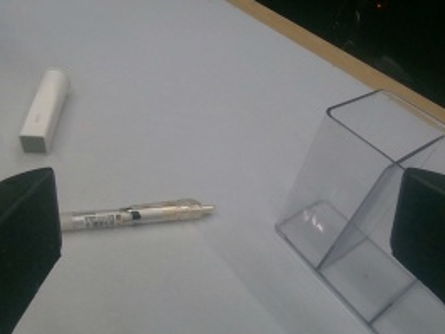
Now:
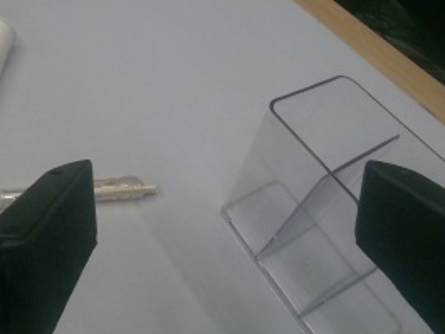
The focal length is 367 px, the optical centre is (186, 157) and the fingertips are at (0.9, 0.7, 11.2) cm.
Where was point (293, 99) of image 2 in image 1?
[346, 107]
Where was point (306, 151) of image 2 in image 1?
[368, 146]
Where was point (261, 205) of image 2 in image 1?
[312, 222]
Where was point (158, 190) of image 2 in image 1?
[214, 211]
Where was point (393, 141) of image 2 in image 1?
[441, 139]
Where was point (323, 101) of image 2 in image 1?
[370, 110]
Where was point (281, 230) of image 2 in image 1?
[336, 244]
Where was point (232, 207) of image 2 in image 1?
[285, 224]
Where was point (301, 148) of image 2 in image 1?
[363, 144]
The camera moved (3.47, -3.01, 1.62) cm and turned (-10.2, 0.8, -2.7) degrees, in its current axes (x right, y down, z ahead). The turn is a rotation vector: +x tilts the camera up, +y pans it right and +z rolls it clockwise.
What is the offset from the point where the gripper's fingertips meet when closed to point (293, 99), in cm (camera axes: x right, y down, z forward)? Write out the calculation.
Match in image 1: (346, 107)
Lens distortion: small
With the camera's turn undone = (346, 107) rotated by (10.2, -0.8, 2.7) degrees = (350, 47)
Parallax in x = 350 − 293 = 57 px
Pixels from centre = 350 − 186 = 164 px
Depth = (focal length × move right − pixels from centre × move ahead) ÷ parallax = (367 × 3.47 − 164 × 1.62) ÷ 57 = (1273.49 − 265.68) ÷ 57 = 1007.81 ÷ 57 = 17.7 cm
Right of the camera = (x − centre x) × depth ÷ focal length = (293 − 186) × 17.7 ÷ 367 = 5.2 cm
Down from the camera = (y − centre y) × depth ÷ focal length = (99 − 157) × 17.7 ÷ 367 = -2.8 cm
Offset = (right, down, depth) − fingertips = (5.2, -2.8, 17.7) − (0.9, 0.7, 11.2) = (4.3, -3.5, 6.5) cm
Between the fingers? no
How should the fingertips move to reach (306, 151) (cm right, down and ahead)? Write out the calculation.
Match in image 1: (368, 146)
Lens distortion: small
With the camera's turn undone = (368, 146) rotated by (10.2, -0.8, 2.7) degrees = (367, 89)
Parallax in y = 89 − 151 = -62 px
Pixels from centre = 89 − 157 = -68 px
Depth = (focal length × move down − pixels from centre × move ahead) ÷ parallax = (367 × (-3.01) − (-68) × 1.62) ÷ (-62) = (-1104.67 − (-110.16)) ÷ (-62) = -994.51 ÷ (-62) = 16.0 cm
Right of the camera = (x − centre x) × depth ÷ focal length = (306 − 186) × 16.0 ÷ 367 = 5.2 cm
Down from the camera = (y − centre y) × depth ÷ focal length = (151 − 157) × 16.0 ÷ 367 = -0.3 cm
Offset = (right, down, depth) − fingertips = (5.2, -0.3, 16.0) − (0.9, 0.7, 11.2) = (4.3, -1.0, 4.8) cm
Between the fingers? no
